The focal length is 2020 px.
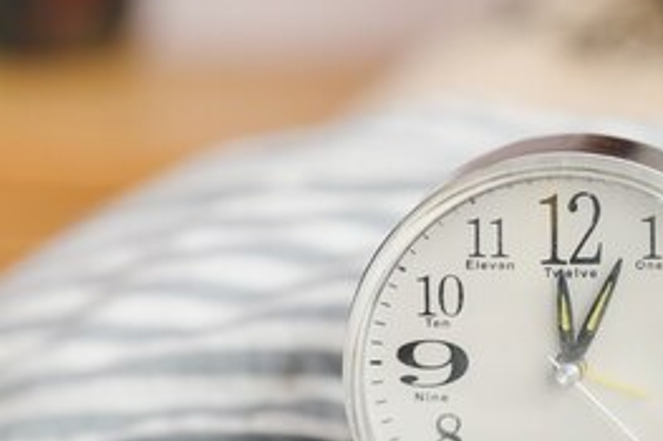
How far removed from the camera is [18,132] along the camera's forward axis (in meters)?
1.57

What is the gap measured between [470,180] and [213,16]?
4.21ft

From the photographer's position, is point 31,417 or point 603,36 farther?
point 603,36

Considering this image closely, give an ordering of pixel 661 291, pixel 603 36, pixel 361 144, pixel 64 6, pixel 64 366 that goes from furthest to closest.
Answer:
pixel 64 6
pixel 603 36
pixel 361 144
pixel 64 366
pixel 661 291

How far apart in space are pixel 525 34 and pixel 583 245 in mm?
879

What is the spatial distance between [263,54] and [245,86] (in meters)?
0.14

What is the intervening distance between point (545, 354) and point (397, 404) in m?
0.05

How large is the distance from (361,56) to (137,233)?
99 cm

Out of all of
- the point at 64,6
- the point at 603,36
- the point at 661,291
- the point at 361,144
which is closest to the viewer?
the point at 661,291

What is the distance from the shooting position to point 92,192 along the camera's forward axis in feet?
4.86

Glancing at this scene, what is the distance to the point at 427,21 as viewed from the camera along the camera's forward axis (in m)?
1.87

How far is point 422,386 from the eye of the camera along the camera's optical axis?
0.66 m

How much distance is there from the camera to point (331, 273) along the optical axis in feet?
2.59

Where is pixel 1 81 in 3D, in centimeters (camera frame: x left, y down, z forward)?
(29, -12, 175)

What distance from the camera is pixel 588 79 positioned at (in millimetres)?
1373

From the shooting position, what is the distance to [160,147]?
151 centimetres

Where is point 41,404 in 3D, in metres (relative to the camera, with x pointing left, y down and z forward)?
(0.11, 0.07, 0.76)

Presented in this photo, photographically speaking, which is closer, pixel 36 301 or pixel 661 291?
pixel 661 291

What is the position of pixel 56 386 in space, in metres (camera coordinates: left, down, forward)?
(0.10, 0.06, 0.76)

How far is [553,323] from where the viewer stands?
0.65m

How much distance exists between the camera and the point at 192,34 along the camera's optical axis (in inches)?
75.3

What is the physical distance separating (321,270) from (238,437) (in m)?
0.10

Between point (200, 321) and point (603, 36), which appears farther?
point (603, 36)
